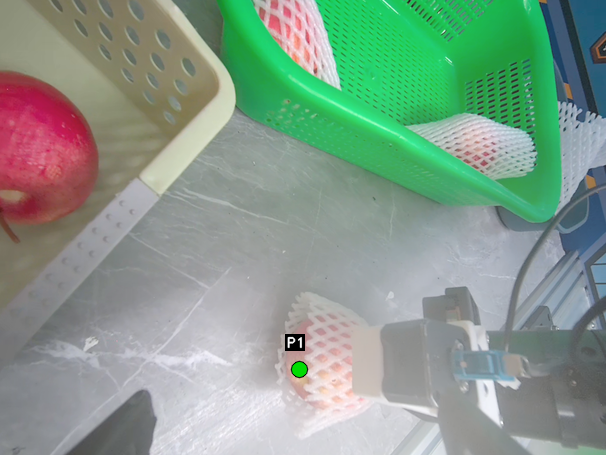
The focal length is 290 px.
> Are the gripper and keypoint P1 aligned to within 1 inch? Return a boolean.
false
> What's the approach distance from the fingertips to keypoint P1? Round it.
~3 inches
